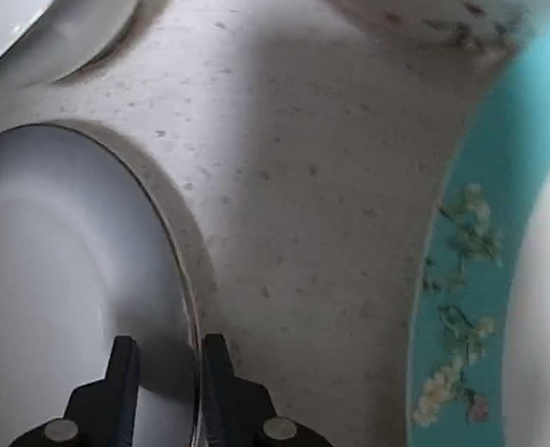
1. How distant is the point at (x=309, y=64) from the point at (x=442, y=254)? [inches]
Looks like 3.1 in.
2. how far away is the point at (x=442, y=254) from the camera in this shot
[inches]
The camera is 4.0 in from the point at (x=442, y=254).
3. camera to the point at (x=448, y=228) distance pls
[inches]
About 4.0 in.
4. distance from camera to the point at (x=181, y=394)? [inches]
About 4.9 in from the camera.
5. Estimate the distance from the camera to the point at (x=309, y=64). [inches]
That's 5.6 in.
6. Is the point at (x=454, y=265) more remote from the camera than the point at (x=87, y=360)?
No
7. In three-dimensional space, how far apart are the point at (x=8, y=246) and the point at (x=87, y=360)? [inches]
Roughly 2.7 in in a straight line.
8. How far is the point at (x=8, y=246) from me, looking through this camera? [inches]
Around 6.4 in.
